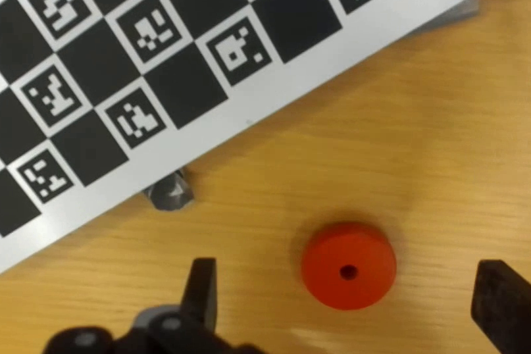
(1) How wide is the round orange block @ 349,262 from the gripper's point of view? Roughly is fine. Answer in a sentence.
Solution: The round orange block @ 349,262 is roughly 4 cm across.
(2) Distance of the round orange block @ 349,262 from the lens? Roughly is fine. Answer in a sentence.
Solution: From where the picture was taken, the round orange block @ 349,262 is about 19 cm away.
